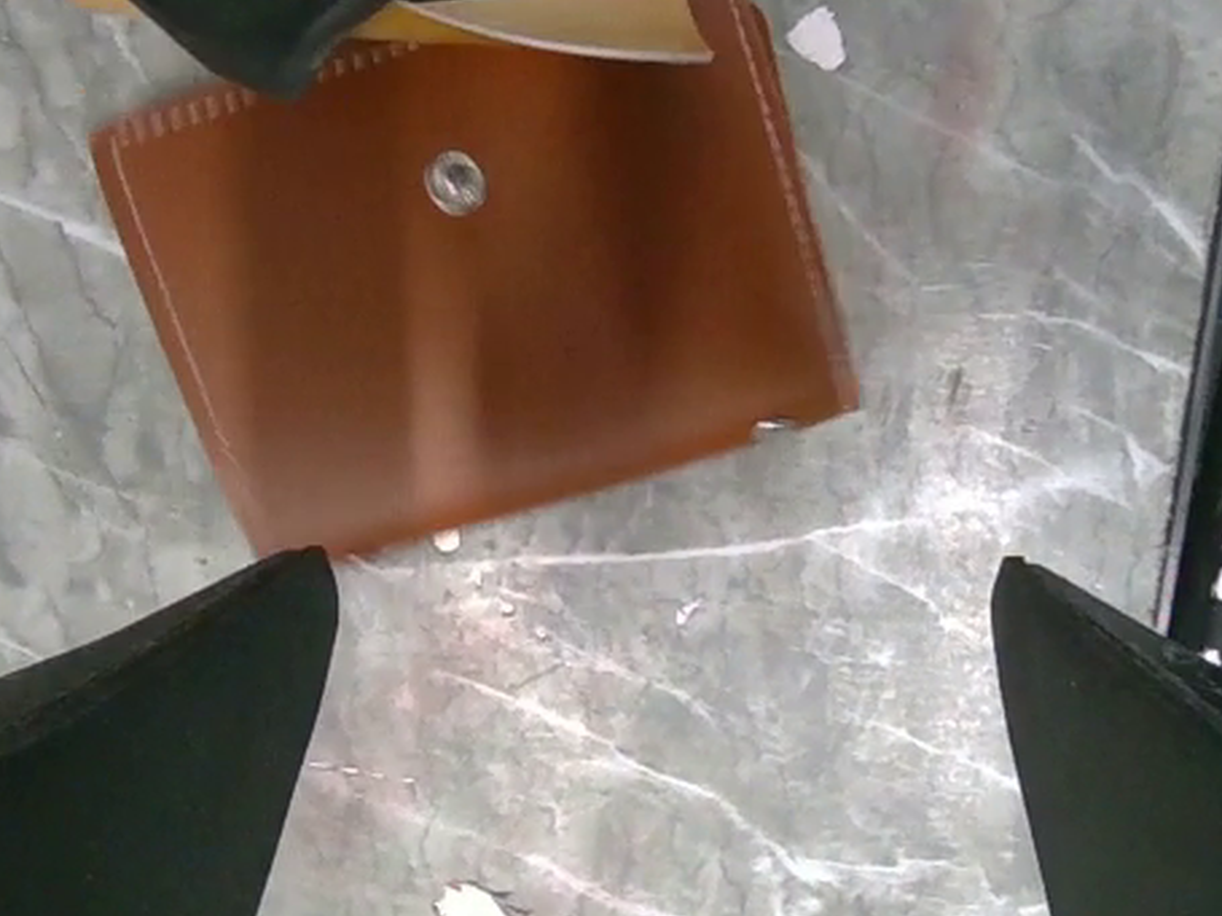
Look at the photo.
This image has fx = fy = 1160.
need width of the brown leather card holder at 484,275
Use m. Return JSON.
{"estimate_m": 0.074}
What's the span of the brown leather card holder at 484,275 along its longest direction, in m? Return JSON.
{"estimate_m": 0.106}
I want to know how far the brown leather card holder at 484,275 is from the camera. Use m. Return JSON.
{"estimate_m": 0.185}
